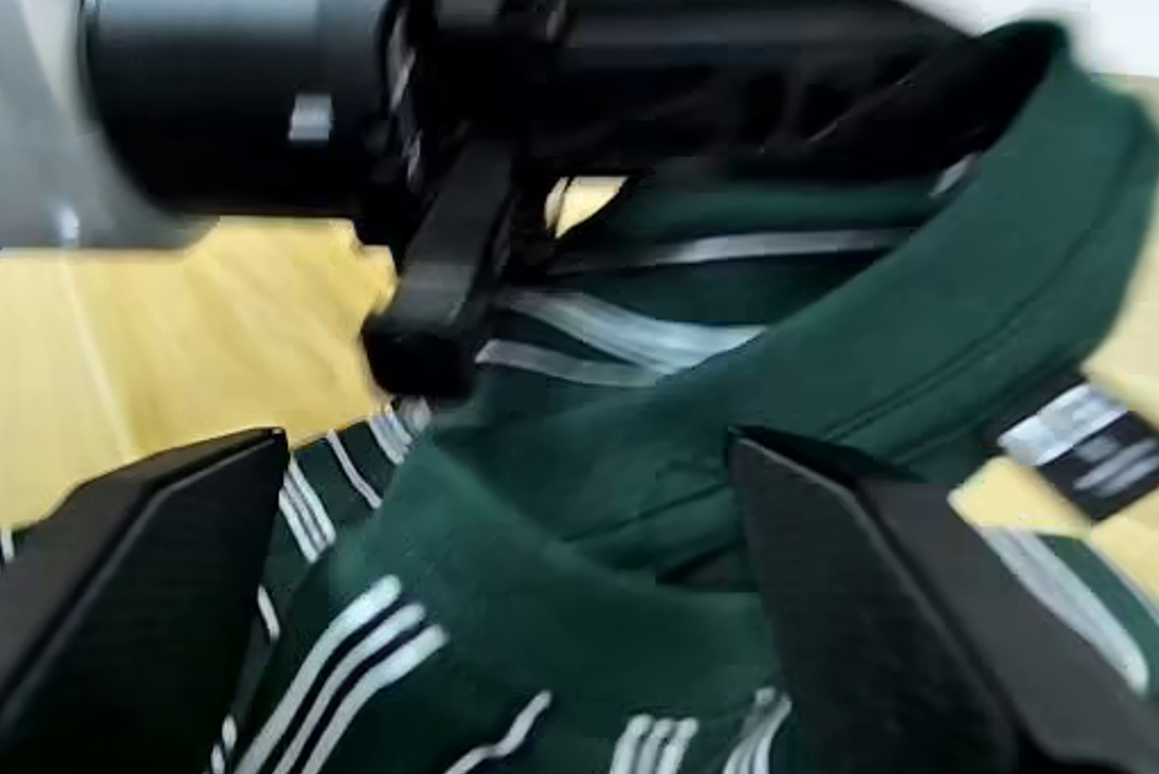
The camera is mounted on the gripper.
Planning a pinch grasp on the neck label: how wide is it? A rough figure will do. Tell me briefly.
2 cm or so.

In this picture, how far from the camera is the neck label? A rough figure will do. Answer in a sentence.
The neck label sits about 9 cm away.

